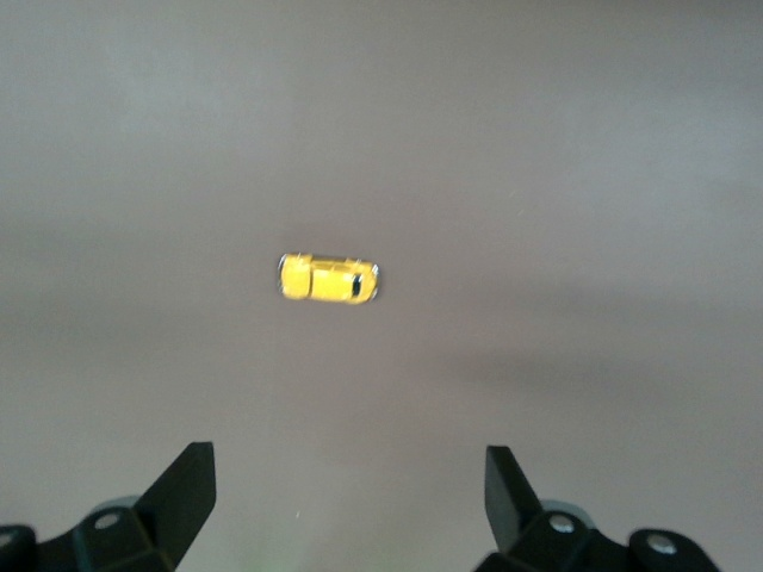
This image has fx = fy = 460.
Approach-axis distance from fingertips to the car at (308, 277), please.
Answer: I'd say 34.0 cm.
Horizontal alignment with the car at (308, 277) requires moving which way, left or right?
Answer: The car at (308, 277)? left.
